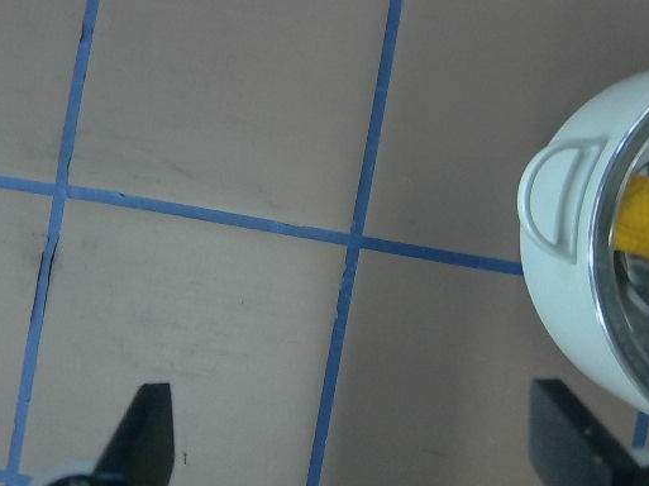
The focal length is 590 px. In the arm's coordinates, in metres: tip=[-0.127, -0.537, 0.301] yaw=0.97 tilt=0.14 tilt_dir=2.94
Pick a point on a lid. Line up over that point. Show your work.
Lid: at (647, 232)
Spot straight below the gripper: (338, 266)
Offset right in the picture ≈ 0.188 m
Offset up in the picture ≈ 0.031 m
Picture right, in the arm's axes = (cos(yaw), sin(yaw)) = (cos(0.97), sin(0.97)) = (0.565, 0.825)
Picture up, in the arm's axes = (-sin(yaw), cos(yaw)) = (-0.825, 0.565)
Move = offset right · picture right + offset up · picture up = 0.188 · (0.565, 0.825) + 0.031 · (-0.825, 0.565) = (0.081, 0.173) m
Goal = tip + move = (-0.127, -0.537) + (0.081, 0.173) = (-0.046, -0.364) m
Length of the move = √(0.081² + 0.173²) = 0.191 m
Lined up to begin with (within 0.02 m)? 0.191 ≥ 0.02, so no
